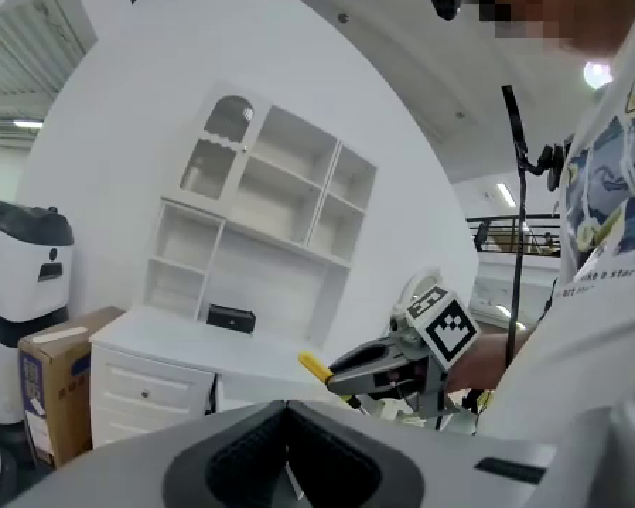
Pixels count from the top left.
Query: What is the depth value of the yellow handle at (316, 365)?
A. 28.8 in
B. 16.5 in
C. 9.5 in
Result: C
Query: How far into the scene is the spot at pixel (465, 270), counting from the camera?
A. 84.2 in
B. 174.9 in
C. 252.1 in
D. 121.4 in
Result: A
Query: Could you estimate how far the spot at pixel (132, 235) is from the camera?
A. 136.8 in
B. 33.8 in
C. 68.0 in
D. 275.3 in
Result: B
